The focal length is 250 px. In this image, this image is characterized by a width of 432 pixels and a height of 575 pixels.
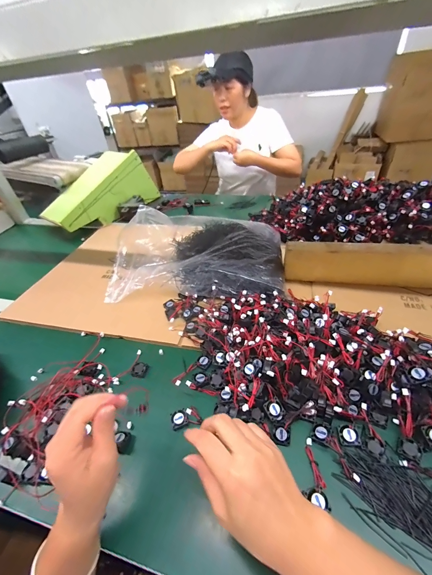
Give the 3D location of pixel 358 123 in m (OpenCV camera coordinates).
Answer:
(1.221, -1.408, 2.138)

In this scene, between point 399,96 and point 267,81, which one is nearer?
point 399,96

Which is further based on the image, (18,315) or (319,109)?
(319,109)

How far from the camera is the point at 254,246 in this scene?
0.595 metres

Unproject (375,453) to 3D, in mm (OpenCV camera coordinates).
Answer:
(211, 220, 328)

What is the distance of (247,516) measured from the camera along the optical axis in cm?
19.5

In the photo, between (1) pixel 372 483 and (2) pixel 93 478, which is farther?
(1) pixel 372 483

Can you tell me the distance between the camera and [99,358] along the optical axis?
0.494m

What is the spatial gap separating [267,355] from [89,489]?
0.934 ft

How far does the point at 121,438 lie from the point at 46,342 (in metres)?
0.424

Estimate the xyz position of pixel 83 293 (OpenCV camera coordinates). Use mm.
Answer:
(-393, 19, 738)

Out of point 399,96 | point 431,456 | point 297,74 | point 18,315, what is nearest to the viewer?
point 431,456

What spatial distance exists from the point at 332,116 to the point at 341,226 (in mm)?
2193

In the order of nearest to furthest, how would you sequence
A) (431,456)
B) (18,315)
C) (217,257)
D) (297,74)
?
(431,456), (217,257), (18,315), (297,74)

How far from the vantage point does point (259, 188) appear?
3.935 ft

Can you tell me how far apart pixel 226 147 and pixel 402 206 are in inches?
28.87

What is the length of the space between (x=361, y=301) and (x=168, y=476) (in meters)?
0.484

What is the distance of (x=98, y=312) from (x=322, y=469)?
0.673 meters

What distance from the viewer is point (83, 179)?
100.7 cm

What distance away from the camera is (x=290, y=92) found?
2.171 m

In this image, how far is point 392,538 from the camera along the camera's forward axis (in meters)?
0.276

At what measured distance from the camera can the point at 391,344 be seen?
1.363 ft

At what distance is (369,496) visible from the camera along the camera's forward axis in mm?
302
